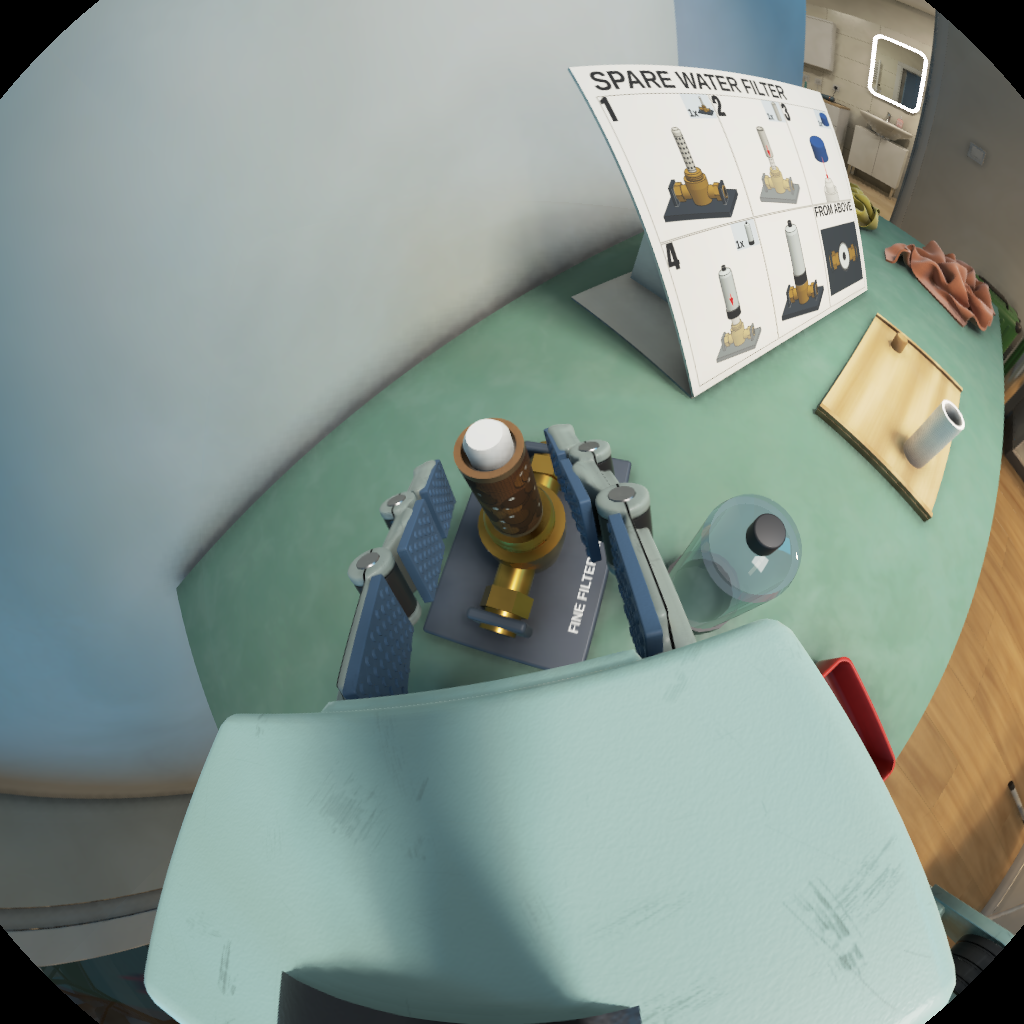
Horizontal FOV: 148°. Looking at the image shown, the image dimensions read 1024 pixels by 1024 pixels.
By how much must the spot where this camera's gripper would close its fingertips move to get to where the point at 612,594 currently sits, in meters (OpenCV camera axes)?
(0.078, 0.070, 0.103)

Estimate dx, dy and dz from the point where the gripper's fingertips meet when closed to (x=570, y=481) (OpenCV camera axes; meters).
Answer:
(0.025, 0.002, -0.041)

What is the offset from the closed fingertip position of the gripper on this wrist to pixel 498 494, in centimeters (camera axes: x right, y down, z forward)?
(0.0, 0.4, 1.0)

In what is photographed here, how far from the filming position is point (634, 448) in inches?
12.45

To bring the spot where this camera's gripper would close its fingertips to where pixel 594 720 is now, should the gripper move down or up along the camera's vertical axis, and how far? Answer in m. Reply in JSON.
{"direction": "down", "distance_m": 0.035}

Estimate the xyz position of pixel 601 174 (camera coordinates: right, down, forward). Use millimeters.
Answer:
(111, -420, 359)

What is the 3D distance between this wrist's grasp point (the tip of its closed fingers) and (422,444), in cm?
21.0

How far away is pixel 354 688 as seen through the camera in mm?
75

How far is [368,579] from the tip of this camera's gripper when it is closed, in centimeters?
7.6

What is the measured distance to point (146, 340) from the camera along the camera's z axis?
201 millimetres

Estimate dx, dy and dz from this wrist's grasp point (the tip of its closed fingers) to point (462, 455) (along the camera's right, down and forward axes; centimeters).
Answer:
(-1.6, -1.4, 0.5)

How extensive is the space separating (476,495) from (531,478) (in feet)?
0.09

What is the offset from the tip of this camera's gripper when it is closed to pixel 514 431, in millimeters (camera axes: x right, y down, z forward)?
(7, -24, 4)

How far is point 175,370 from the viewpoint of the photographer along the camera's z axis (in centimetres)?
23.8

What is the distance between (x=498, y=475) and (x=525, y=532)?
0.07 meters

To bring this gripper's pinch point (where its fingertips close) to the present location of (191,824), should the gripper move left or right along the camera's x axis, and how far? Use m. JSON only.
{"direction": "left", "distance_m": 0.042}

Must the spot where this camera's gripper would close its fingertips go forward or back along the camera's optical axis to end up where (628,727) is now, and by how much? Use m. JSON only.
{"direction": "back", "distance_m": 0.133}

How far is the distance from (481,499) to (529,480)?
0.03 m

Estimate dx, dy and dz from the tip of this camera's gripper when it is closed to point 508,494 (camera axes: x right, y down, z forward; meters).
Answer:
(0.004, 0.004, 0.012)

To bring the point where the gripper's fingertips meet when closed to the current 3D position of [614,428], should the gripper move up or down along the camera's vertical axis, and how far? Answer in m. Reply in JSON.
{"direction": "up", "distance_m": 0.060}
